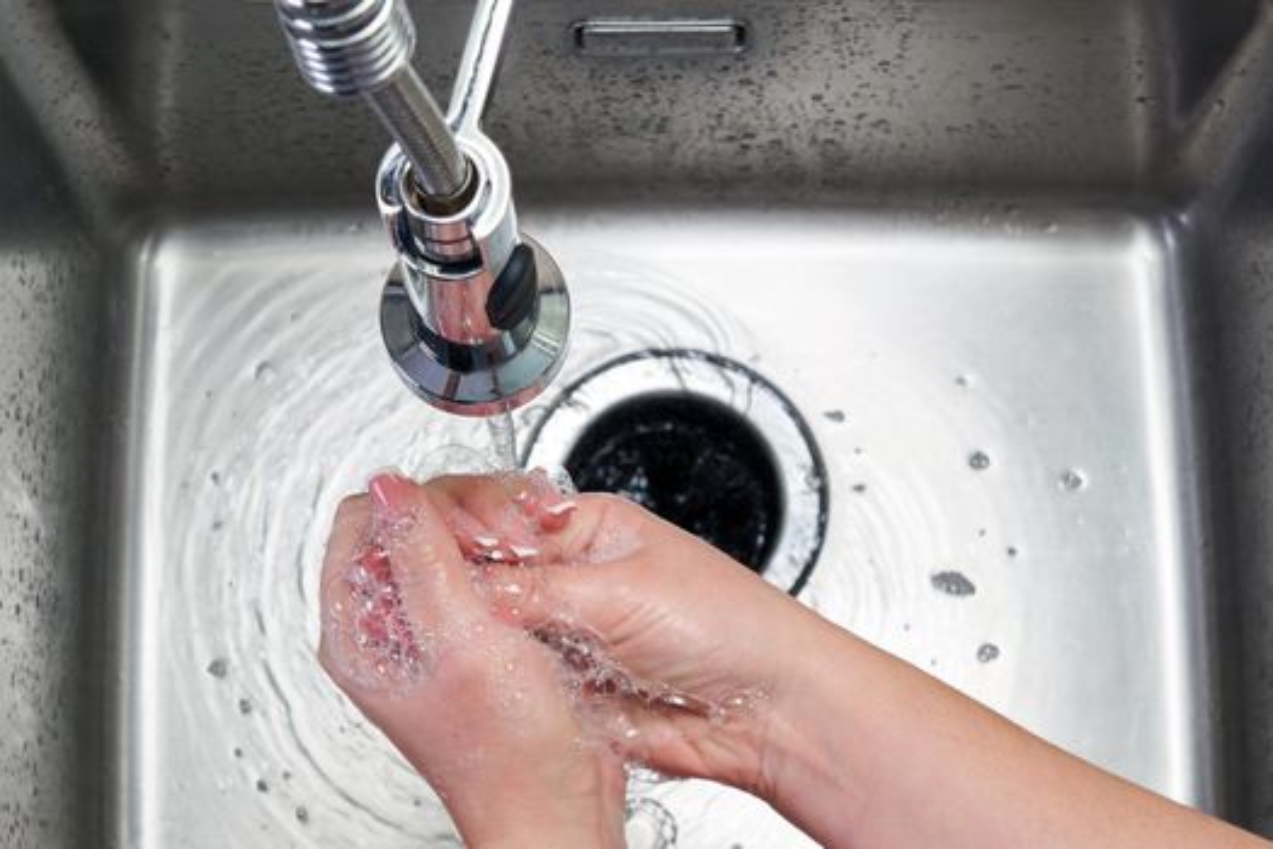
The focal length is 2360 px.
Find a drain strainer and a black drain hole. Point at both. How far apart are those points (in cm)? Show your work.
Drain strainer: at (697, 454), depth: about 91.0 cm
Black drain hole: at (687, 469), depth: about 91.1 cm
Difference across the image: about 0.7 cm
Depth difference = 91.1 - 91.0 = 0.1 cm
Straight-line distance = sqrt(difference across the image^2 + depth difference^2) = sqrt(0.7^2 + 0.1^2) = 0.7 cm
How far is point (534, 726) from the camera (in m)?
0.711
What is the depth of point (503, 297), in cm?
67.4
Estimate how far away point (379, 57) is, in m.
0.578
